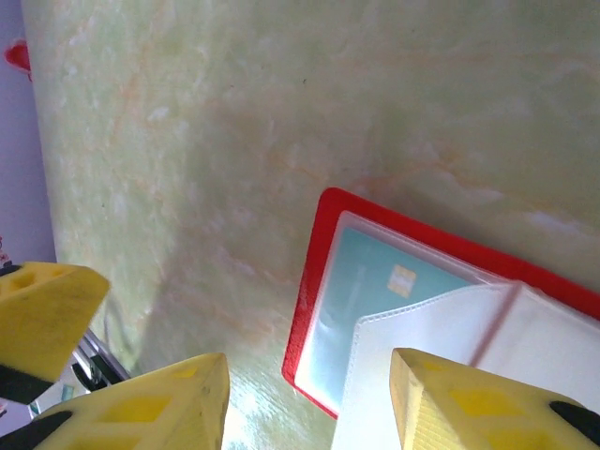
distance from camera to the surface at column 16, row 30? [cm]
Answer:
46.7 cm
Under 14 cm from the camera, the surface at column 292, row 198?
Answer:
No
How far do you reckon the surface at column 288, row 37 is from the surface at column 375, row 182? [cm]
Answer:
7.7 cm
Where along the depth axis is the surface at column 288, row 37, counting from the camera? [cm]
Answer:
16.2 cm
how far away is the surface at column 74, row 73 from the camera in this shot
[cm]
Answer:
33.6 cm
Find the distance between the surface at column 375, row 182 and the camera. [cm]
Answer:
14.6 cm
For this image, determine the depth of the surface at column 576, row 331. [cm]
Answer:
10.3 cm
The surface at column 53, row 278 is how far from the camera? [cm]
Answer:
14.8 cm
